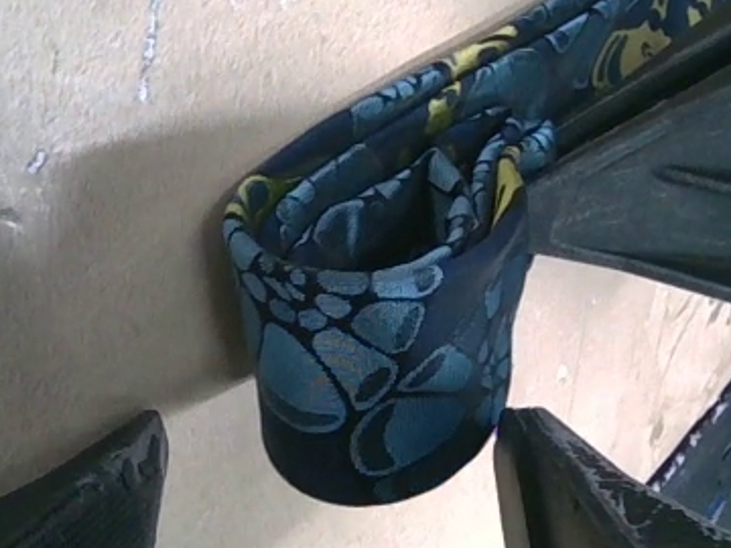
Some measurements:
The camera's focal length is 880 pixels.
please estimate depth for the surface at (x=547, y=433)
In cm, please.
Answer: 13.4 cm
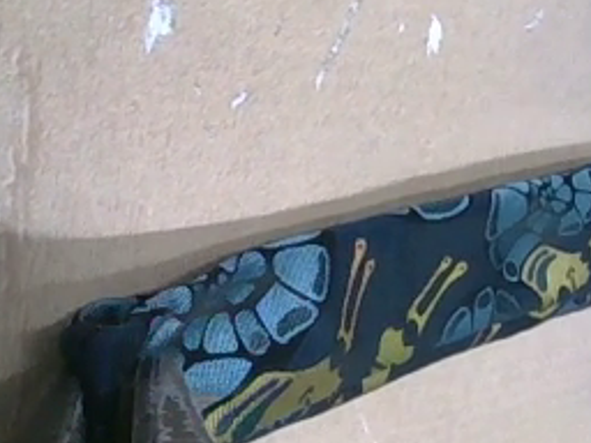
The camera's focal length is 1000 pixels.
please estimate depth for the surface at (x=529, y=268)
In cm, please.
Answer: 23.7 cm
